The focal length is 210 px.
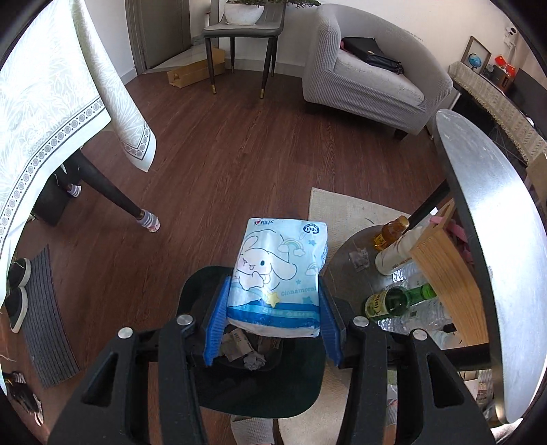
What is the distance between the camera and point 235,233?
2.105 ft

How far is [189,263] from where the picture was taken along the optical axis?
22.92 inches

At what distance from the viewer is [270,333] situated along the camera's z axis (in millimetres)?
103

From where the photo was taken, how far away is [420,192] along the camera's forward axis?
0.82m

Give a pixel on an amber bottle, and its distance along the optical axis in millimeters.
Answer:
(391, 229), 440 millimeters

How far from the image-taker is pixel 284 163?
801 mm

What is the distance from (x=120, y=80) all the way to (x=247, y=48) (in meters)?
1.38

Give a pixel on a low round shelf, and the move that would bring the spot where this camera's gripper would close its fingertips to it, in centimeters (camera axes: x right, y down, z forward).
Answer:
[345, 246], offset (18.6, 1.5, 37.4)

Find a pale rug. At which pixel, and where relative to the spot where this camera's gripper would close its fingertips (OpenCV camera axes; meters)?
(342, 208), offset (0.253, -0.098, 0.590)

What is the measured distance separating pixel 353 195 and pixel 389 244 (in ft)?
1.12

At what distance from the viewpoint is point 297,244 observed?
0.407 feet

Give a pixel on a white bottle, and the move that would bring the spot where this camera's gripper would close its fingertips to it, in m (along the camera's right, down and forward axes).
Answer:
(397,253), offset (0.272, 0.023, 0.265)

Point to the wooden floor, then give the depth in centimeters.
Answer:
(222, 154), 79.9 centimeters

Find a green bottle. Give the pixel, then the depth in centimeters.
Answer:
[397, 301], 33.0 centimeters

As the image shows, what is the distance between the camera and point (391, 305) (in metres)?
0.33

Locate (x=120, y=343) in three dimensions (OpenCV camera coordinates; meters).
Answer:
(-0.056, 0.043, 0.054)

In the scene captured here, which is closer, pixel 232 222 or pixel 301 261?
pixel 301 261

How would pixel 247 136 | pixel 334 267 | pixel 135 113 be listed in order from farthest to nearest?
pixel 247 136
pixel 334 267
pixel 135 113

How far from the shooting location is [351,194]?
760 mm

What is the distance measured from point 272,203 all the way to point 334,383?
1.972 feet

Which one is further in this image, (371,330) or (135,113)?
(135,113)

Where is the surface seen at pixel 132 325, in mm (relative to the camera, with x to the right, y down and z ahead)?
(-409, 288, 469)

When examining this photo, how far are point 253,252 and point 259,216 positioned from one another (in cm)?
55.7
